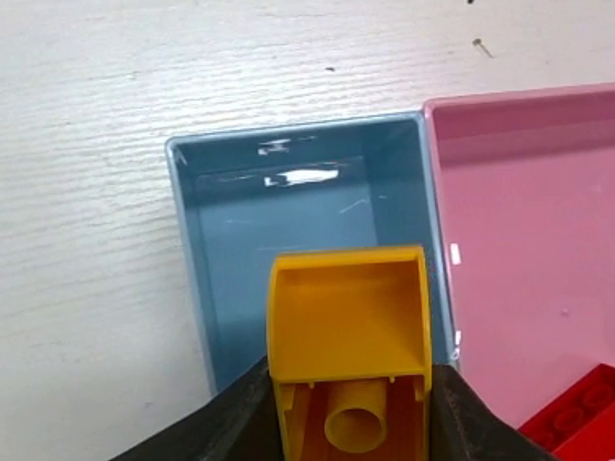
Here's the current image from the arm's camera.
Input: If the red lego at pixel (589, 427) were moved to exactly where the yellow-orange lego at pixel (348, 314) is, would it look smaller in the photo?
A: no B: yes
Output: A: no
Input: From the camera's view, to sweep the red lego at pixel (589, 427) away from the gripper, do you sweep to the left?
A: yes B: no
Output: B: no
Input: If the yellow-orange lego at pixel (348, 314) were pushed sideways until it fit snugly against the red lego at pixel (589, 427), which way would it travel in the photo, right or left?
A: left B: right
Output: B: right
